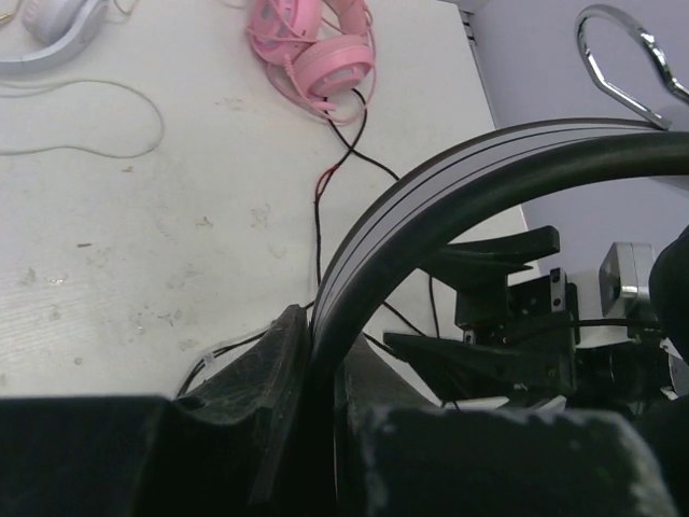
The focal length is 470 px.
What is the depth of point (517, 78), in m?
0.876
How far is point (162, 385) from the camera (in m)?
0.463
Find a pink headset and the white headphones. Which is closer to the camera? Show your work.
Pink headset: pixel (326, 65), depth ~ 55.6 cm
White headphones: pixel (64, 22), depth ~ 42.5 cm
Comparison: 42.5 < 55.6
Closer to the camera: white headphones
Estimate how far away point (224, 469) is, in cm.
5.0
